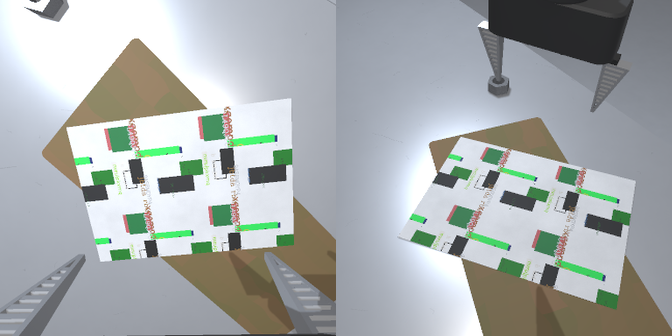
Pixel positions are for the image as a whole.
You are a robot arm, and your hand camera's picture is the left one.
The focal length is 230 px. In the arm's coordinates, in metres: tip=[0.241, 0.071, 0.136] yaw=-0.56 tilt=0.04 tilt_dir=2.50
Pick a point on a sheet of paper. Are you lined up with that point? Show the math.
Sheet of paper: at (188, 181)
Going straight down, the gripper lands at: (189, 172)
Gap right in the picture ~ -0.001 m
Gap up in the picture ~ -0.014 m
Picture right, in the arm's axes = (cos(yaw), sin(yaw)) = (cos(-0.56), sin(-0.56)) = (0.847, -0.531)
Picture up, in the arm's axes = (-sin(yaw), cos(yaw)) = (0.531, 0.847)
Move = gap right * picture right + gap up * picture up = -0.001 * (0.847, -0.531) + (-0.014) * (0.531, 0.847) = (-0.008, -0.011) m
Goal = tip + move = (0.241, 0.071) + (-0.008, -0.011) = (0.233, 0.060) m
Distance to move = sqrt((-0.008)**2 + (-0.011)**2) = 0.014 m
Lined up (within 0.02 m)? 0.014 < 0.02, so yes
